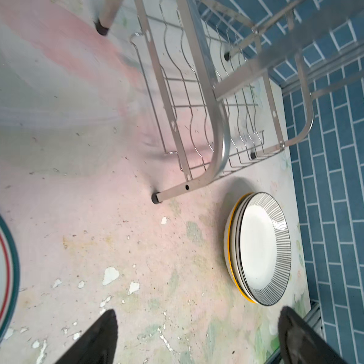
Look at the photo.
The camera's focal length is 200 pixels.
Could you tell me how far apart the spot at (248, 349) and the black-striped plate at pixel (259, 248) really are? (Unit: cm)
Somewhere around 18.6 cm.

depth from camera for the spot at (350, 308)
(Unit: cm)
Somewhere near 57.3 cm.

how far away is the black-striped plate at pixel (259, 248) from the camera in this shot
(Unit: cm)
About 41.9 cm.

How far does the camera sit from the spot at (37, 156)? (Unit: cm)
Looks like 22.3 cm.

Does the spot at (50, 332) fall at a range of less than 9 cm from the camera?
no

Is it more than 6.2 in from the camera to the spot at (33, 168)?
yes

